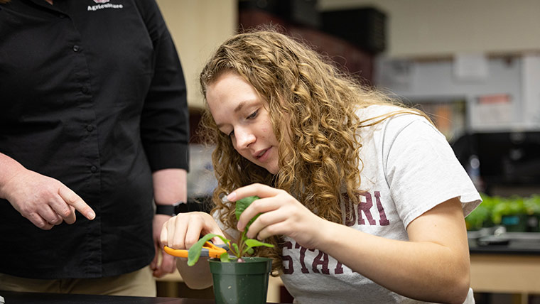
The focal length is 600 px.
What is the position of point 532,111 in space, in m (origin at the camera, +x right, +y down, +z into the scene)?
(2.37, -0.37, 5.39)

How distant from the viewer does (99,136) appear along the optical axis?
1.33m

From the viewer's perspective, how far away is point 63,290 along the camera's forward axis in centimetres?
131

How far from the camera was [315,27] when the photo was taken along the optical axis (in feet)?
15.1

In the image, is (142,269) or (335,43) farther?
(335,43)

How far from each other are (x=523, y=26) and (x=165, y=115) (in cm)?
470

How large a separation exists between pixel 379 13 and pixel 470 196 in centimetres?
473

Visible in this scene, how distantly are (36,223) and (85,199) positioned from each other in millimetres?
247

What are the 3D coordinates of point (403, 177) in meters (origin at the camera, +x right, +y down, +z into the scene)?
(0.23, 0.04, 1.01)

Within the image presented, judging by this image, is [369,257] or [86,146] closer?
[369,257]

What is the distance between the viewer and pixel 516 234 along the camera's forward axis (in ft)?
7.72

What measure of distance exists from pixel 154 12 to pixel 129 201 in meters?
0.49

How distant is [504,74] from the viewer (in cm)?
548

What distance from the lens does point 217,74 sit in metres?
1.10

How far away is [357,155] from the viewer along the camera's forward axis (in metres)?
1.09

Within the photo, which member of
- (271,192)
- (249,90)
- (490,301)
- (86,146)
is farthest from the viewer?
(490,301)

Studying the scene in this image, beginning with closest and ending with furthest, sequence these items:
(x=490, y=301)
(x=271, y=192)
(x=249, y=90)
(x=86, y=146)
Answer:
1. (x=271, y=192)
2. (x=249, y=90)
3. (x=86, y=146)
4. (x=490, y=301)

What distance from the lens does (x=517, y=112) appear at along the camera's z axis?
5.45 meters

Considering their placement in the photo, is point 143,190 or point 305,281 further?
point 143,190

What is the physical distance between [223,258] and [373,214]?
14.0 inches

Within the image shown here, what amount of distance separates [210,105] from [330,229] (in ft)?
1.24

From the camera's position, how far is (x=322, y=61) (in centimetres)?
125

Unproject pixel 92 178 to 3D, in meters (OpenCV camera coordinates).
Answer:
(-0.39, 0.06, 1.31)
